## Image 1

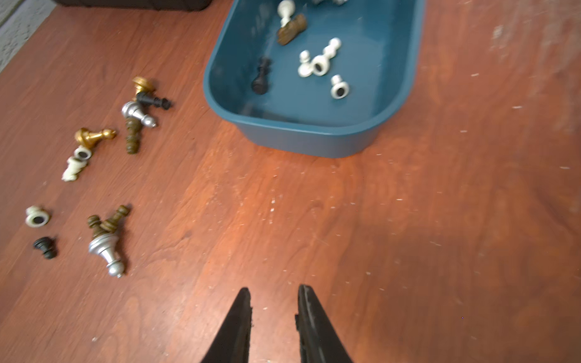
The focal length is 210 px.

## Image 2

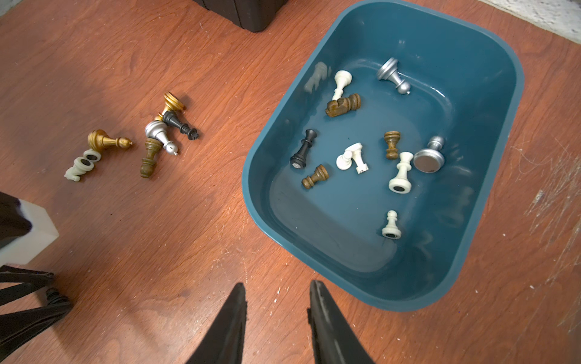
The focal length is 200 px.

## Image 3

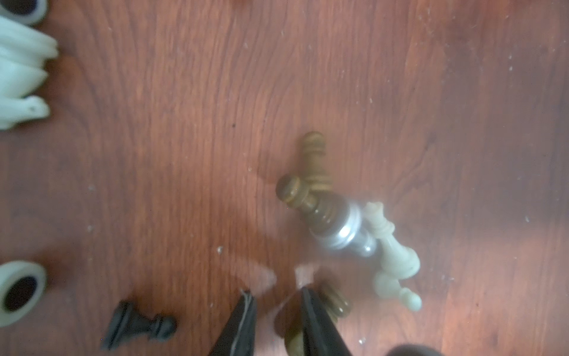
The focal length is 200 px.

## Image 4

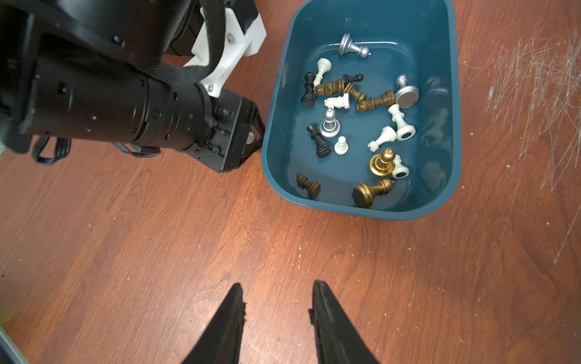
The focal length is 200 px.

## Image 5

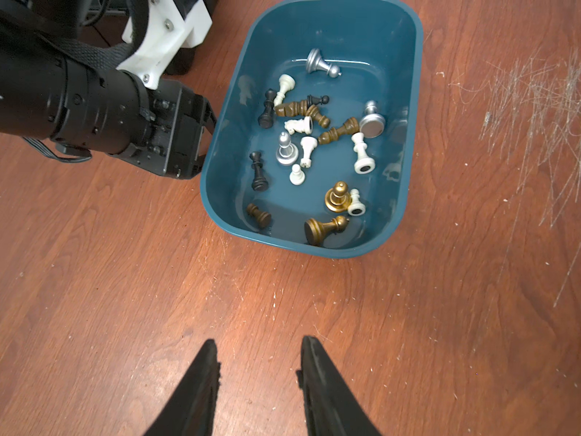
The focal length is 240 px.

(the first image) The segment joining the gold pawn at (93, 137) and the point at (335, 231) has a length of 312 millimeters.
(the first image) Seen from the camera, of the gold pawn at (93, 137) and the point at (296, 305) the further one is the gold pawn at (93, 137).
